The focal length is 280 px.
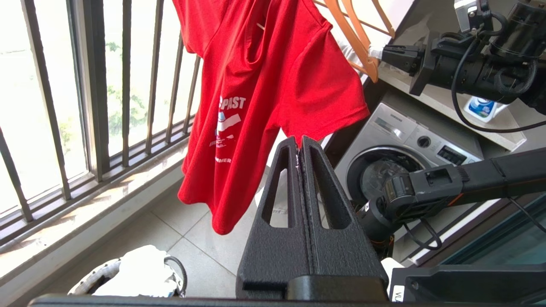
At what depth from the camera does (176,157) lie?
1.464 m

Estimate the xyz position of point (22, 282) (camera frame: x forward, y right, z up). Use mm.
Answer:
(943, -839, -429)

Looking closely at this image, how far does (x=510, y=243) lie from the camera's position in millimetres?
1320

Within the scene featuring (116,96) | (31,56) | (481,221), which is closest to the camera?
(31,56)

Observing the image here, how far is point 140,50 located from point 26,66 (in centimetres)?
35.1

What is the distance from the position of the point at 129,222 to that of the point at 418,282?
1417mm

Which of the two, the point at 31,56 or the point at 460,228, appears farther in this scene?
the point at 460,228

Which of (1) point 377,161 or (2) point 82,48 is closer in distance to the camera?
(2) point 82,48

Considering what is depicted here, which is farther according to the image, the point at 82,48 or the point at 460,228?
the point at 460,228

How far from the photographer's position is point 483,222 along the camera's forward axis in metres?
1.381

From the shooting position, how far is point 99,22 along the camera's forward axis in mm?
810

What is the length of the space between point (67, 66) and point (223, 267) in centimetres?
103.6

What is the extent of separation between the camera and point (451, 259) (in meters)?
1.490

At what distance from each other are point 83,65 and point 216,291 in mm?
1040

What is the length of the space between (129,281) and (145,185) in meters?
0.484

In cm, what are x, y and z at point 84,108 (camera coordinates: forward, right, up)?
(94.6, -63.6, 16.3)

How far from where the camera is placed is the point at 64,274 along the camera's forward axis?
114.1 cm

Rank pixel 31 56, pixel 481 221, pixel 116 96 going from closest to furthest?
pixel 31 56, pixel 116 96, pixel 481 221

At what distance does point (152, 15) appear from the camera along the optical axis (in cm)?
95.1

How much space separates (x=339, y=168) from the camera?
1.610 metres

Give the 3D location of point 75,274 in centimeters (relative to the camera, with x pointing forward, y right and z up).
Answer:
(116.5, -82.2, -49.8)

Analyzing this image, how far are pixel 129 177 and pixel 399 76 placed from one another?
136.4cm

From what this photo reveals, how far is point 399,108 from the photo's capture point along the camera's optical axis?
1.424m
